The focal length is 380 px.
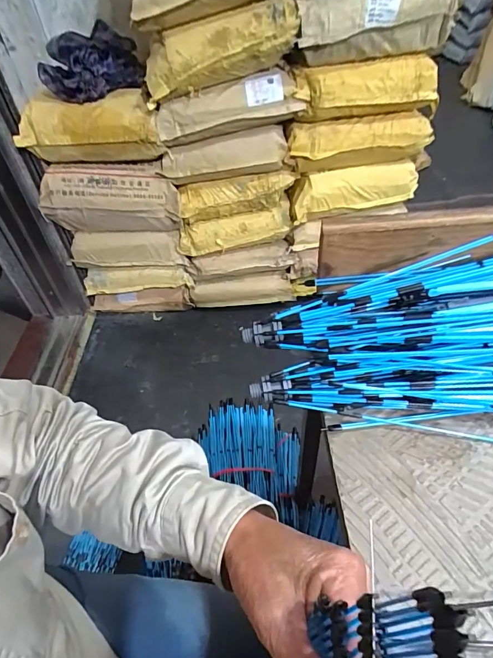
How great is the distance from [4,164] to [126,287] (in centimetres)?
52.3

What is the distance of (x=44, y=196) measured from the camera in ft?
3.988

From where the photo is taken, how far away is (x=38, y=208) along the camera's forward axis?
125.3 centimetres

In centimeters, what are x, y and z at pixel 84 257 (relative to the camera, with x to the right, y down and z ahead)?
(-59.8, -25.1, 138.7)

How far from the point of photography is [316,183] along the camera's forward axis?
1353 millimetres

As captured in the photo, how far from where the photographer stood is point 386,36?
1.091 m

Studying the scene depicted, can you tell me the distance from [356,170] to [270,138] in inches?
12.13

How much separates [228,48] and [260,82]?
0.387 ft

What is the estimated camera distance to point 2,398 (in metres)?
0.254

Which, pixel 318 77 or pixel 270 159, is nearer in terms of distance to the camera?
pixel 318 77

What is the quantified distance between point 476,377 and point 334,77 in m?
1.068

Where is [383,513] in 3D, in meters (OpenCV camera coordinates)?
(0.104, 0.143, 0.286)

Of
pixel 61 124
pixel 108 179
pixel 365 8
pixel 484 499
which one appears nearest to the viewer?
pixel 484 499

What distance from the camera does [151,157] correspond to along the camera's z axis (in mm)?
1217

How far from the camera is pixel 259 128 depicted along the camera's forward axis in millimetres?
1202

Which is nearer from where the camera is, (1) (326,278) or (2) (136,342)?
(1) (326,278)

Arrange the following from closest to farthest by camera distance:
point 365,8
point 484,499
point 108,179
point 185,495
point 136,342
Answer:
point 185,495 → point 484,499 → point 365,8 → point 108,179 → point 136,342

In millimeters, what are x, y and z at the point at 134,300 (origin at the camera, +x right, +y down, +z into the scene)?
(-463, -108, 1541)

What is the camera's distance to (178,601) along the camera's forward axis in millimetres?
439

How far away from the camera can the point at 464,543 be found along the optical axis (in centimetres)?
27.1

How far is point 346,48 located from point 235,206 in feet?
1.652

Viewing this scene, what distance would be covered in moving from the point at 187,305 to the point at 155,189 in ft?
1.502

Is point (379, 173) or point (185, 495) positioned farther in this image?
point (379, 173)
